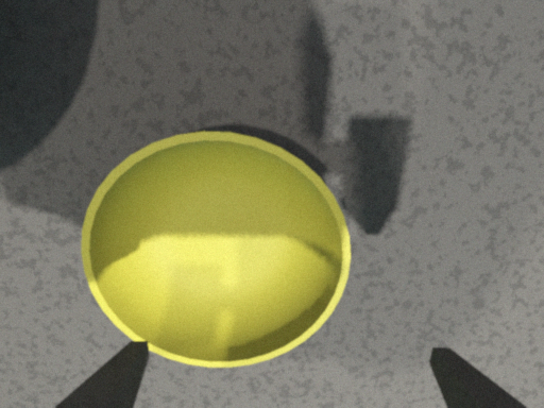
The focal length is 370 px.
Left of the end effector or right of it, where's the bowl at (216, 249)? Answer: Left.
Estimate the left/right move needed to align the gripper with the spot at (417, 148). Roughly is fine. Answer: 2 inches to the right.
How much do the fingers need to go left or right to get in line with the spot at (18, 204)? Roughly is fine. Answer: 5 inches to the left.
